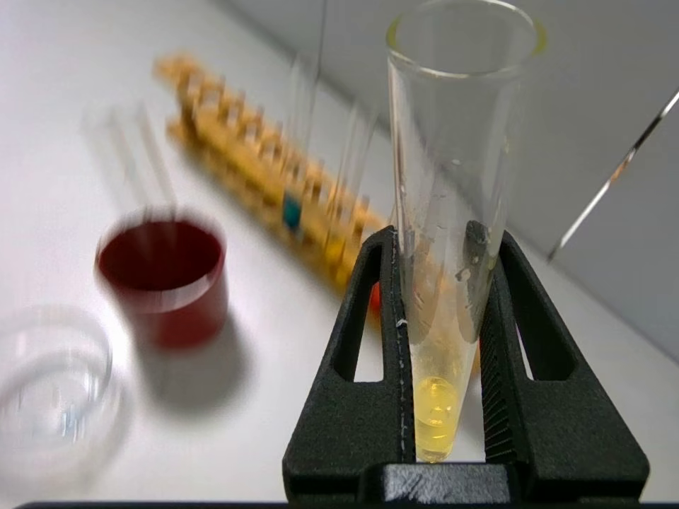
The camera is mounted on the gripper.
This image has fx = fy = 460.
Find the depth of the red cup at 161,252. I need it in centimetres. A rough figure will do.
Roughly 35 cm
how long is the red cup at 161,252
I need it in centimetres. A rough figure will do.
Roughly 11 cm
